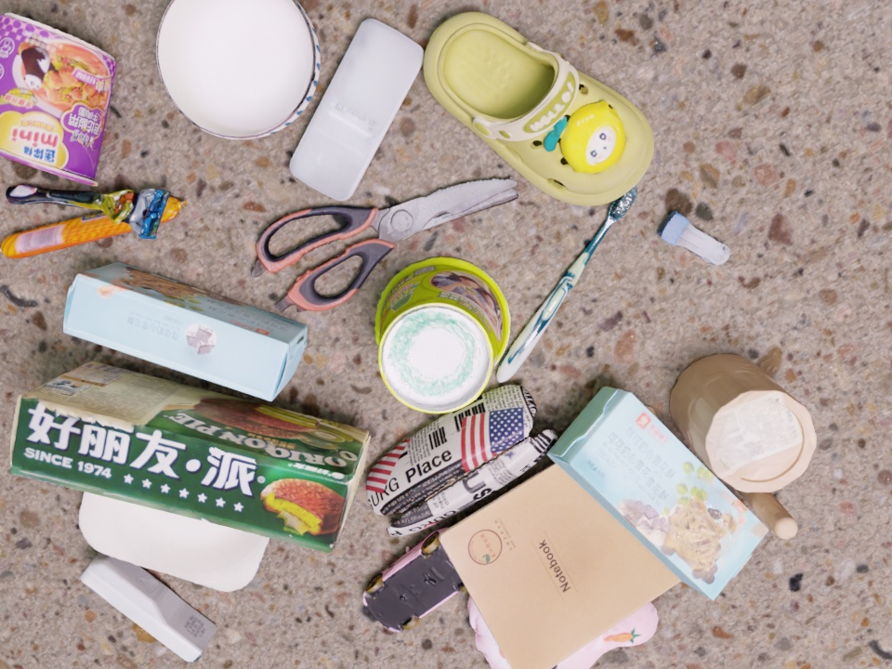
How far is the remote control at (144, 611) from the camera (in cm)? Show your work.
Edge pixels: (92, 560), (205, 648)
Real size across the line of sight ≈ 12.6 cm
Size in the image = sqrt((205 - 92)^2 + (648 - 560)^2) = 143 px
Focal length ≈ 850 px
Depth = focal length * real size / size in the image = 850 * 12.6 / 143 = 74.9 cm
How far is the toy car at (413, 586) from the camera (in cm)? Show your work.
Edge pixels: (368, 617), (450, 560)
Real size across the line of sight ≈ 8.6 cm
Size in the image = sqrt((450 - 368)^2 + (617 - 560)^2) = 100 px
Depth = focal length * real size / size in the image = 850 * 8.6 / 100 = 73.1 cm
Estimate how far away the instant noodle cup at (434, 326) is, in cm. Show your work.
Edge pixels: (442, 256), (442, 414)
Real size across the line of sight ≈ 12.0 cm
Size in the image = 414 - 256 = 158 px
Depth = focal length * real size / size in the image = 850 * 12.0 / 158 = 64.6 cm
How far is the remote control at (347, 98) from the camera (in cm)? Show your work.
Edge pixels: (399, 30), (316, 190)
Real size across the line of sight ≈ 14.0 cm
Size in the image = sqrt((399 - 316)^2 + (190 - 30)^2) = 180 px
Depth = focal length * real size / size in the image = 850 * 14.0 / 180 = 66.1 cm
